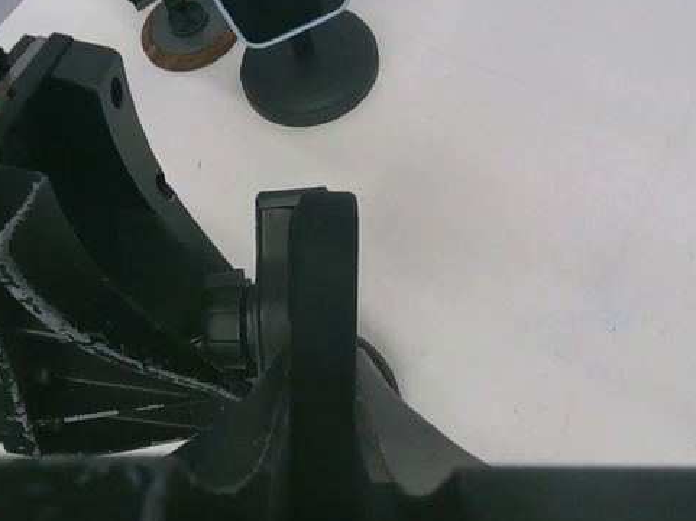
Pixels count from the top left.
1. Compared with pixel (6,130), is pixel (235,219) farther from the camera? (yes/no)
Yes.
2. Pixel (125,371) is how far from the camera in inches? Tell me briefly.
That's 6.3 in.
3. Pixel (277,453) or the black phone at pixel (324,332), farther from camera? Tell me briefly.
The black phone at pixel (324,332) is further.
